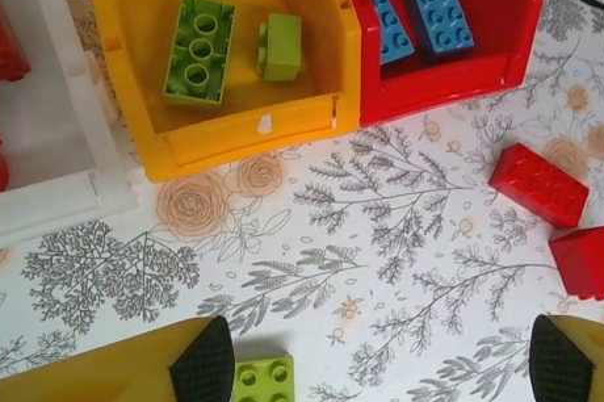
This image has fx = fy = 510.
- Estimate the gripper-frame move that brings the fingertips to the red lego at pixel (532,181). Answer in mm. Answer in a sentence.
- Measured from the fingertips in the gripper's own frame, the red lego at pixel (532,181) lies 105 millimeters right, 95 millimeters down and 231 millimeters forward.
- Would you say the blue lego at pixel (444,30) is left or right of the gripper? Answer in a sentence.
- To grasp the blue lego at pixel (444,30), the jaws have to slide right.
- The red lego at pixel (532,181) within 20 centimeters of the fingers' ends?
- No.
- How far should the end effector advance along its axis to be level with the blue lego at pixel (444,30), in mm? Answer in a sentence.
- In the pointing direction, the distance still to close between the jaws and the blue lego at pixel (444,30) is 281 millimeters.
